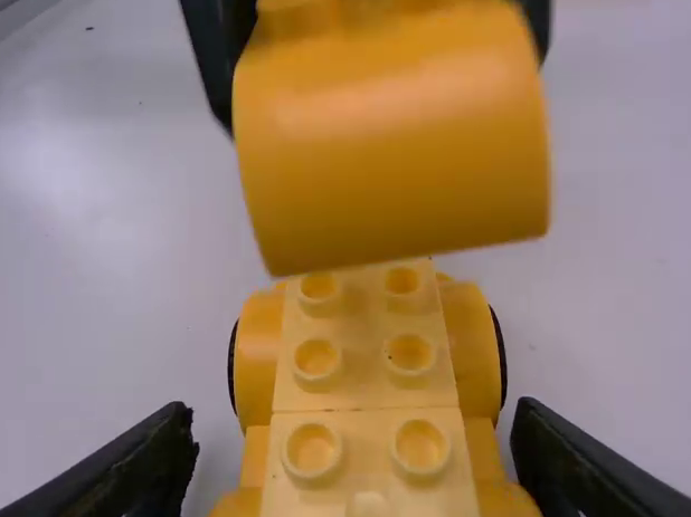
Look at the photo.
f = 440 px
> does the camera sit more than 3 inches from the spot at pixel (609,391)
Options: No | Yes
Yes
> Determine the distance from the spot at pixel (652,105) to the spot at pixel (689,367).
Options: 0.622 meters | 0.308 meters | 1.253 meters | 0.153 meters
0.153 meters
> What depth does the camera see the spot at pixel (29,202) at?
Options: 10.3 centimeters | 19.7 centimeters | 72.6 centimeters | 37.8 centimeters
19.7 centimeters
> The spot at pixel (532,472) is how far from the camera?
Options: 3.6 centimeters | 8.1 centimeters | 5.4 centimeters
8.1 centimeters
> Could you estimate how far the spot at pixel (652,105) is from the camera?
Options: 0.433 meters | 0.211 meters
0.211 meters
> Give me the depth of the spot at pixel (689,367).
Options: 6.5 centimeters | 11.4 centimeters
11.4 centimeters
